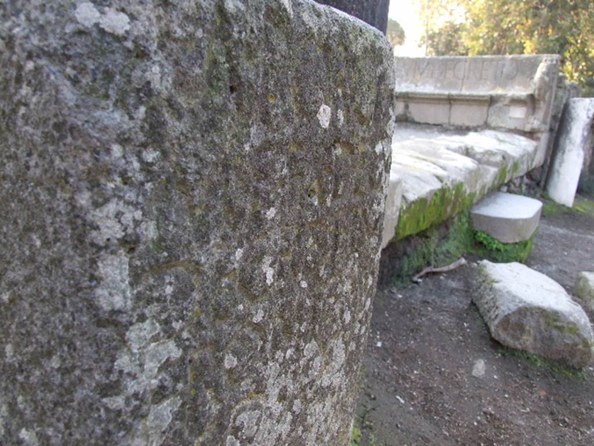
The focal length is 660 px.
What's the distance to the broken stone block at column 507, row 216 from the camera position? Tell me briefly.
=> 4.69 m or so.
